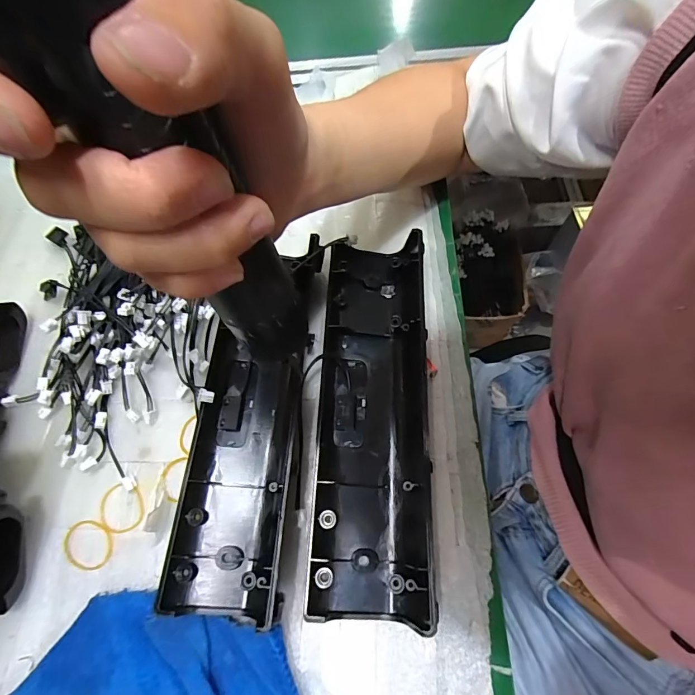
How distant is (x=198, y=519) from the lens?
23.9 centimetres

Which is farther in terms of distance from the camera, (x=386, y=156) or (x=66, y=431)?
(x=66, y=431)

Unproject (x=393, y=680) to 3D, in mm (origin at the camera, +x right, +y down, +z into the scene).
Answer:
(24, 178, 210)

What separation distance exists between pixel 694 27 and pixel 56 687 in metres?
0.45

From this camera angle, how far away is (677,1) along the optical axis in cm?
18.1

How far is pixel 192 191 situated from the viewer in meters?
0.10

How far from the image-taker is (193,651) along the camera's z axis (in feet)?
0.70

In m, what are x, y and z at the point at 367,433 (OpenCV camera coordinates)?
(0.013, 0.058, 0.262)

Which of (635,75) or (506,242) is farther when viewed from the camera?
(506,242)

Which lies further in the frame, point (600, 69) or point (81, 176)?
point (600, 69)

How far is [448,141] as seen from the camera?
0.931ft

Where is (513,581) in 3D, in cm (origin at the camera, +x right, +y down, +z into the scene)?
(15.7, 22.3, 37.3)

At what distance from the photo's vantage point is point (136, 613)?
8.72 inches

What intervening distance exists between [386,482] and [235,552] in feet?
0.33

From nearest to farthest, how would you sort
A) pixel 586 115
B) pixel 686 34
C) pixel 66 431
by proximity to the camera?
pixel 686 34 < pixel 586 115 < pixel 66 431

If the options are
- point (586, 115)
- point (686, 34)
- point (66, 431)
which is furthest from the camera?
point (66, 431)

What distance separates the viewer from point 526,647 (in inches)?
14.08

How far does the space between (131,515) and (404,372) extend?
0.20 metres

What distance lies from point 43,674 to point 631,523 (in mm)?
332

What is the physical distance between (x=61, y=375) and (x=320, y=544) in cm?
22.4

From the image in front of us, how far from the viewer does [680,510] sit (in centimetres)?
19.9

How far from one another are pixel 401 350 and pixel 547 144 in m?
0.16

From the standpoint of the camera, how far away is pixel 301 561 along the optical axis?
0.23m
